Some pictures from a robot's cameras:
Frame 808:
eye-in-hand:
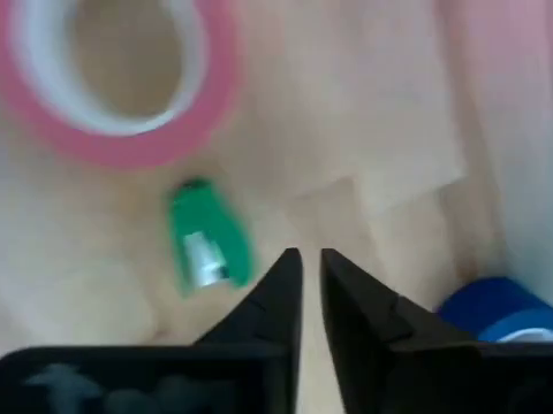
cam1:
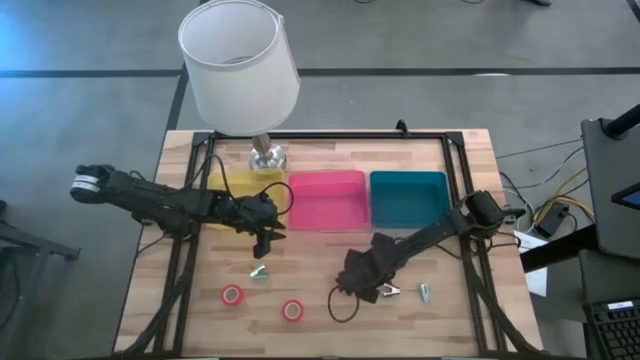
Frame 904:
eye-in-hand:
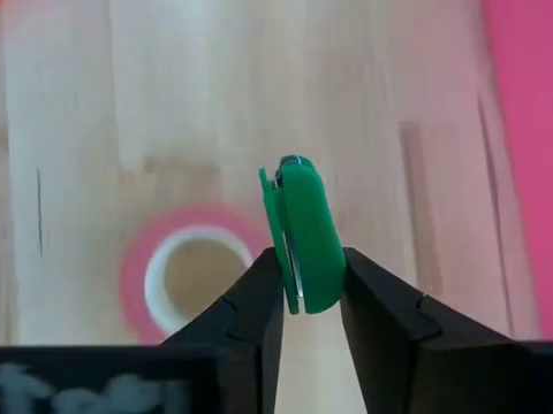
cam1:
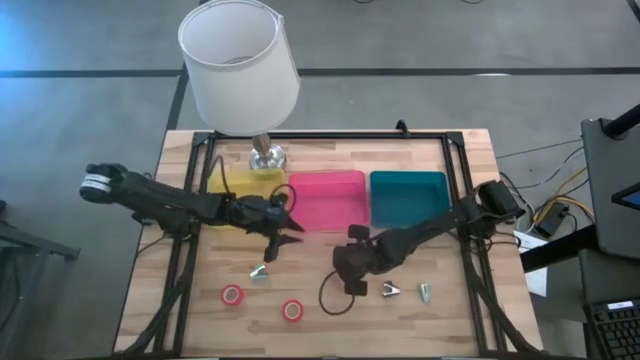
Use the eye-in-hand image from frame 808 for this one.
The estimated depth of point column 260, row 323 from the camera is 6.6 cm.
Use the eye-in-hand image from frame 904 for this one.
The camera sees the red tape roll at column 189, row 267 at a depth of 16.5 cm.
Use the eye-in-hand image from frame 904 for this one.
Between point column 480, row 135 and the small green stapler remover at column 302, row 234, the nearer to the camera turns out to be the small green stapler remover at column 302, row 234.
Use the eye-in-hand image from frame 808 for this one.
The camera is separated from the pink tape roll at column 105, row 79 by 11.6 cm.
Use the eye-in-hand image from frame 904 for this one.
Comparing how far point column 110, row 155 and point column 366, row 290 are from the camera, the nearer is point column 366, row 290.
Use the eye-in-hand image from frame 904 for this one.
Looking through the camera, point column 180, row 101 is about 17.1 cm away.
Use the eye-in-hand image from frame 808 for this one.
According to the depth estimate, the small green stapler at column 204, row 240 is 12.5 cm from the camera.
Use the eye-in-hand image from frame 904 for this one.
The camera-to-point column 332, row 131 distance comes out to 17.6 cm.
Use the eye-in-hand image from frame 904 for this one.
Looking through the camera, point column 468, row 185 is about 17.9 cm away.
